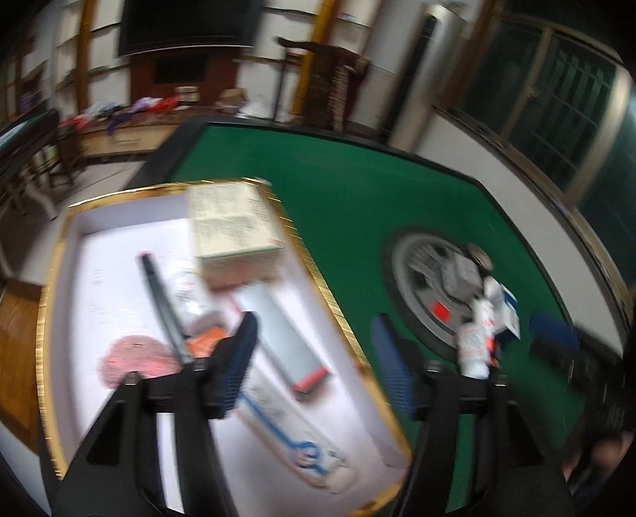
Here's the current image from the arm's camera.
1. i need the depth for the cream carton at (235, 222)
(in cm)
20.3
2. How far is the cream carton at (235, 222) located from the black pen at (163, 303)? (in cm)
9.1
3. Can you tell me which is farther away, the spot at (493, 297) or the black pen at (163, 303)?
spot at (493, 297)
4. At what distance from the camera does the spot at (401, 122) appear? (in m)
1.631
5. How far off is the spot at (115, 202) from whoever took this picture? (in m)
0.184
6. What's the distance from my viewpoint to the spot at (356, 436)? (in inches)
5.9
